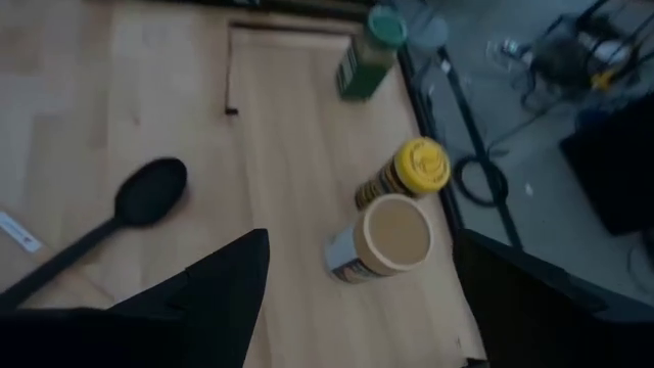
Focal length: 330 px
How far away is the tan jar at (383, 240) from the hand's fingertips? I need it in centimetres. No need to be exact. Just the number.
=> 14
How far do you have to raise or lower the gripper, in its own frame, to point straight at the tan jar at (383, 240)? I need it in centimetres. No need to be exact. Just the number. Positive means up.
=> -7
